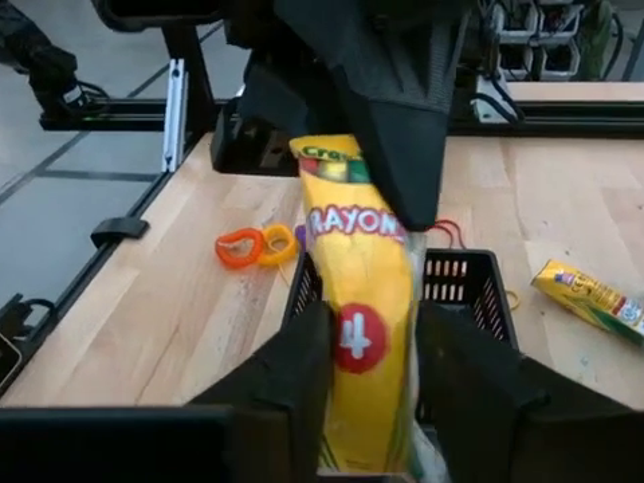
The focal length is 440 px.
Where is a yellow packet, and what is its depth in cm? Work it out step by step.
Position in the image: (605, 309)
Edges: (590, 322), (609, 286)
Apparent size = sqrt((609 - 590)^2 + (322 - 286)^2) = 41 px
Real size ≈ 3.2 cm
Depth = focal length * real size / apparent size = 440 * 3.2 / 41 = 34.3 cm
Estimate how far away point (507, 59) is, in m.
1.997
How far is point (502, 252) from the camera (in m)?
0.417
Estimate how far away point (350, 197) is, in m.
0.114
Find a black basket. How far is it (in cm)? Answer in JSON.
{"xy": [463, 283], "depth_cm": 35.9}
